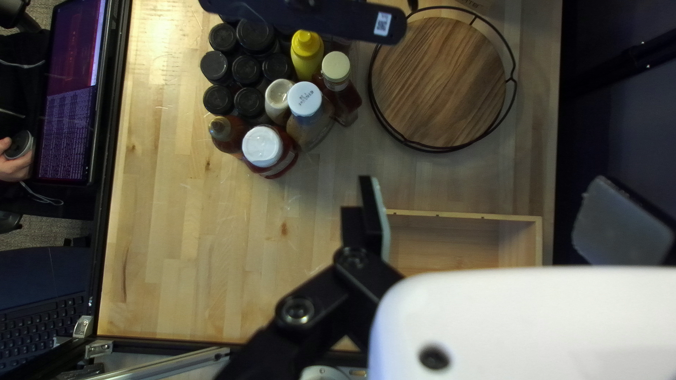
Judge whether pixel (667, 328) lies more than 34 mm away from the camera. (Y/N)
Y

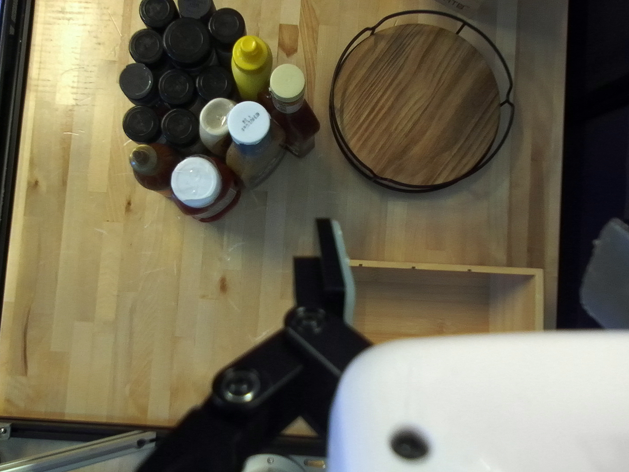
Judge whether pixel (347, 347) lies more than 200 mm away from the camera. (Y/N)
N

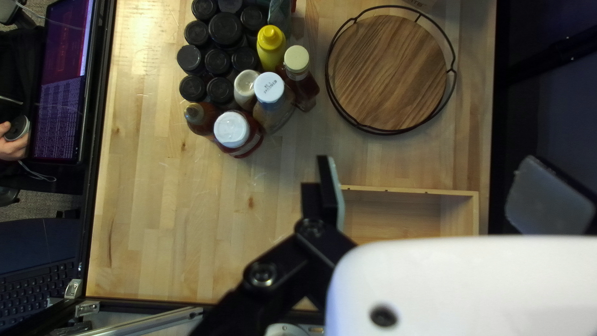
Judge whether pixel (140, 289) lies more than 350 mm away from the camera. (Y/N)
Y

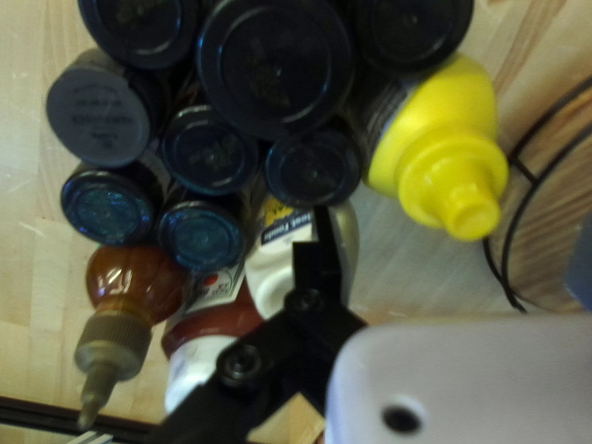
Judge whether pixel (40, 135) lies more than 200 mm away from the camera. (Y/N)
Y

